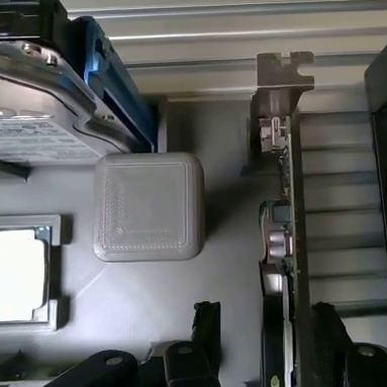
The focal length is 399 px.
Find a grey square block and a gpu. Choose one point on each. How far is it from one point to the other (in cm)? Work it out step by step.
Grey square block: pixel (148, 206), depth ≈ 10.3 cm
Gpu: pixel (281, 252), depth ≈ 17.1 cm
Difference across the image ≈ 5.0 cm
Depth difference = 17.1 - 10.3 = 6.8 cm
Distance = sqrt(difference across the image^2 + depth difference^2) = sqrt(5.0^2 + 6.8^2) = 8.4 cm
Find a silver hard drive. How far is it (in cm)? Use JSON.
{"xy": [2, 99], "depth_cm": 12.8}
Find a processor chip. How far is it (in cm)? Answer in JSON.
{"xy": [6, 274], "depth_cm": 22.0}
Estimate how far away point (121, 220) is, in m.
0.10
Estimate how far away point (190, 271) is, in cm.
23.7
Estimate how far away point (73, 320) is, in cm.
23.1
